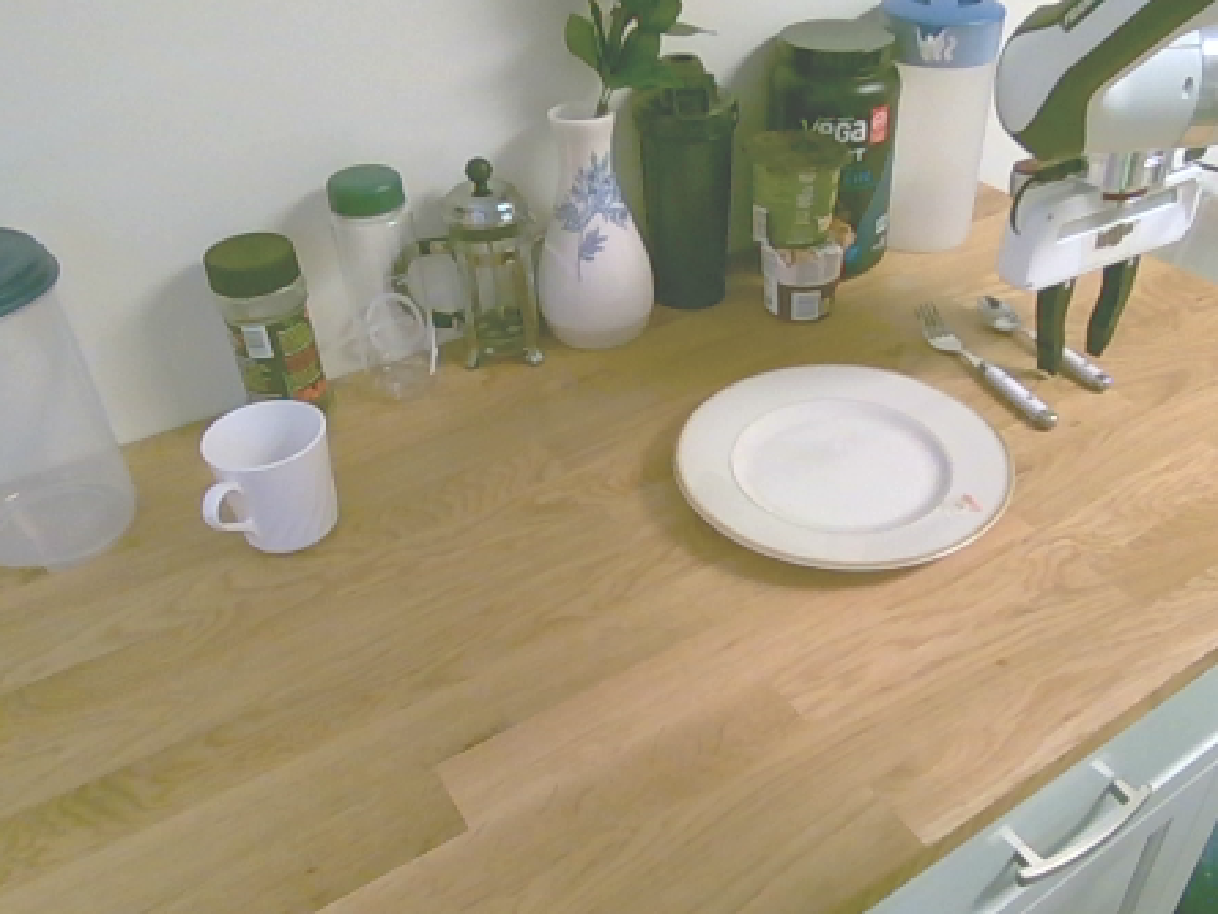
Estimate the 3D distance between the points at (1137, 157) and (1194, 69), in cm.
12.6
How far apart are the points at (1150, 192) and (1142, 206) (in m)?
0.01
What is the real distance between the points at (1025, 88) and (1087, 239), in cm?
20.0
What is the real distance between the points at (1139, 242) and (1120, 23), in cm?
32.2
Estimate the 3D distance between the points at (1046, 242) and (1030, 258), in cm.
1.8
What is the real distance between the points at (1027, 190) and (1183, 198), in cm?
17.3
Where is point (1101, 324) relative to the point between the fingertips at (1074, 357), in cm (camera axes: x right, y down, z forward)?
2.3, -2.9, -0.2
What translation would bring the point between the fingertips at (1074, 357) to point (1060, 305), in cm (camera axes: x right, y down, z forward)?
-3.4, -3.7, -6.4
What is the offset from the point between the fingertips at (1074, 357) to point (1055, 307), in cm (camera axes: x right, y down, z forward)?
-4.0, -3.5, -6.6
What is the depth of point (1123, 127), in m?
0.70
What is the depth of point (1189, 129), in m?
0.71
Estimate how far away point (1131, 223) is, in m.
0.88
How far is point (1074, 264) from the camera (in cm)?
86.7
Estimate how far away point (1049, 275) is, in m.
0.86
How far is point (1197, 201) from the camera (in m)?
0.90
